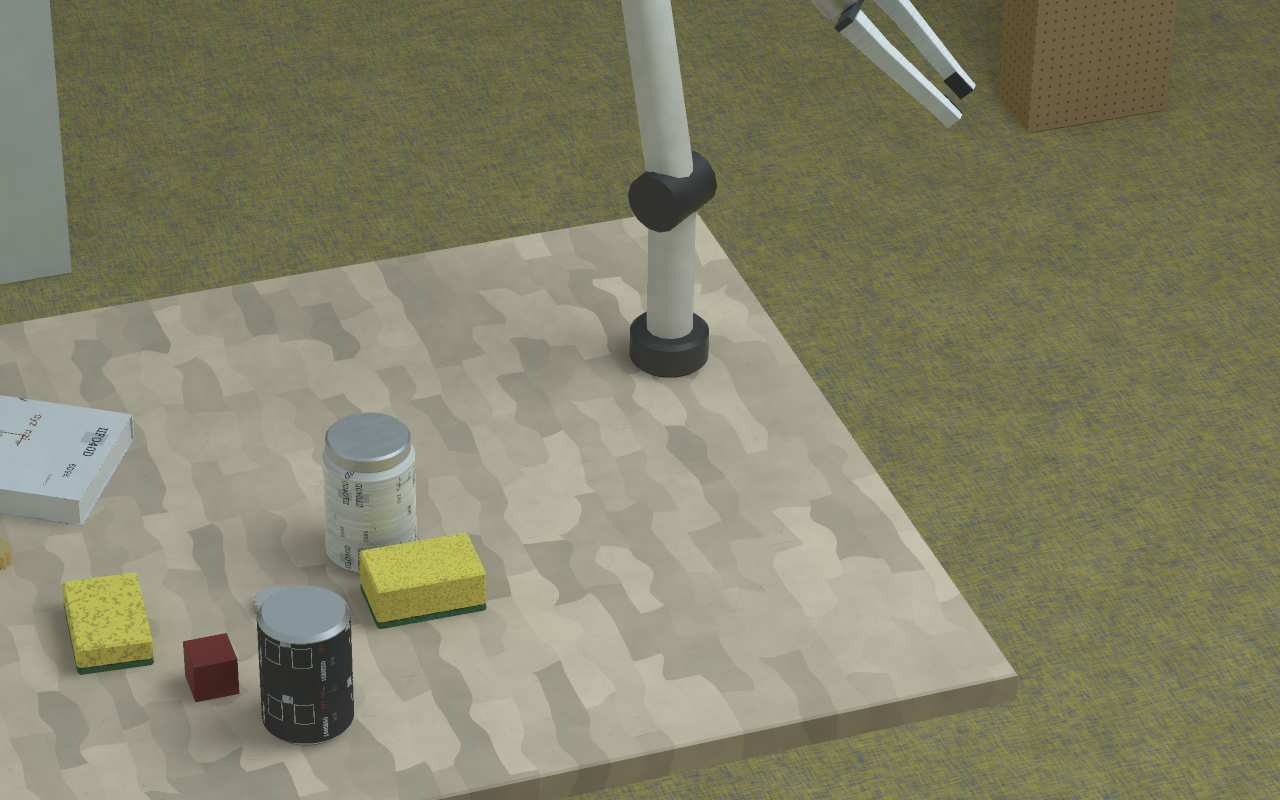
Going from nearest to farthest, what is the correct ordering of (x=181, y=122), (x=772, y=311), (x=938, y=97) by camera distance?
1. (x=938, y=97)
2. (x=772, y=311)
3. (x=181, y=122)

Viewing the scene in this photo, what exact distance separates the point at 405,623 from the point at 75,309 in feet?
6.032

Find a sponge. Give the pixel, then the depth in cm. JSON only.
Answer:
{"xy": [107, 623], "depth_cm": 314.5}

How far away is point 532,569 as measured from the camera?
3.259 meters

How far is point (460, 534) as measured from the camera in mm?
3231

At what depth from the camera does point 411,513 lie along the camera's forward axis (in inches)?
127.40

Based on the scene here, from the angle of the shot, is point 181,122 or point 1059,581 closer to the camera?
point 1059,581

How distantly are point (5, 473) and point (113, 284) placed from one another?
167.7cm

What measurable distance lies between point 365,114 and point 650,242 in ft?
6.418

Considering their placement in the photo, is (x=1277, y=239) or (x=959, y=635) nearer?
(x=959, y=635)

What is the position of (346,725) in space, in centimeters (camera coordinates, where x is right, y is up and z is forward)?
(-23.5, -26.1, 306.8)

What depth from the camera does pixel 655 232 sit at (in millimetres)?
3437

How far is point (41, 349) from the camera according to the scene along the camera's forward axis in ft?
11.574

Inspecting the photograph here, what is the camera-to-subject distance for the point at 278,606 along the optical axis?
3030mm

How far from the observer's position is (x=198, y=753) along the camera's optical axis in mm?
3050

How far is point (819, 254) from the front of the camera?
5061mm

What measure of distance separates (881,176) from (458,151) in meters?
0.582

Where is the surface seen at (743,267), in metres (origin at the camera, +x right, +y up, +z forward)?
(0.136, 0.174, 5.032)
